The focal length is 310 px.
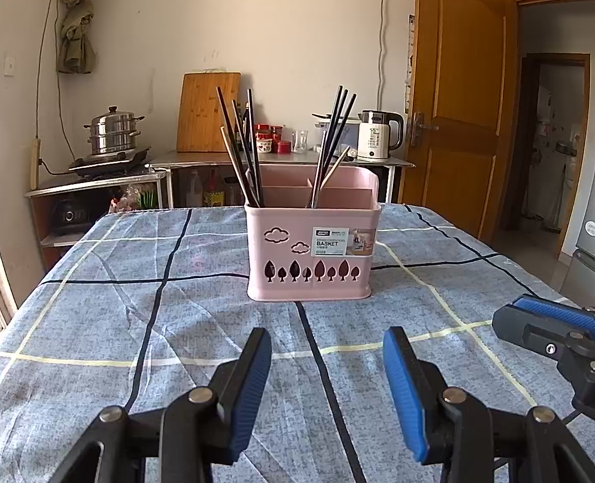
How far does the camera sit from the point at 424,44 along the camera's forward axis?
125.1cm

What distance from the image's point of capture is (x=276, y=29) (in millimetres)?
1426

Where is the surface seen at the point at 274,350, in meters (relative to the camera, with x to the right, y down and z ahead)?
(-0.022, 0.098, 0.272)

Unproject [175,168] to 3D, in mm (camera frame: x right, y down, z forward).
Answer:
(-502, -299, 1192)

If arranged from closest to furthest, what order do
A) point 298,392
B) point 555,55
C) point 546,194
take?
1. point 298,392
2. point 555,55
3. point 546,194

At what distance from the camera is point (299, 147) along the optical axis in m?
1.62

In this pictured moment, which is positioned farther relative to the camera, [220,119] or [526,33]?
[526,33]

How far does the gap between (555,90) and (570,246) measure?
180.1 centimetres

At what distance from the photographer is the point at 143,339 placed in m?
0.27

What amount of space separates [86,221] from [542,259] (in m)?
3.32

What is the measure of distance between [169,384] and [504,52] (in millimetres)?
2117

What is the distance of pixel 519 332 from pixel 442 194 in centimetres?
166.3

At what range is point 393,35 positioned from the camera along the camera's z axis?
1529 millimetres

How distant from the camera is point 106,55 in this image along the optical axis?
1264 millimetres

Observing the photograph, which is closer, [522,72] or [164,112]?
[164,112]

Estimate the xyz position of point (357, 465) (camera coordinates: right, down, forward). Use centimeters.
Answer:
(3.6, 14.6, 16.4)

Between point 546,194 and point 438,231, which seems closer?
point 438,231

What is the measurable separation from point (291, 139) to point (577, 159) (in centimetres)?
247.8

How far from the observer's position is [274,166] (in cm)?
38.7

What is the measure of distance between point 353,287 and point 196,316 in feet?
0.59

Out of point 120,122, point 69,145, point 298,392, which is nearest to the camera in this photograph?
point 298,392

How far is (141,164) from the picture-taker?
1.29 m

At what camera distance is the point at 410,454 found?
0.17 m
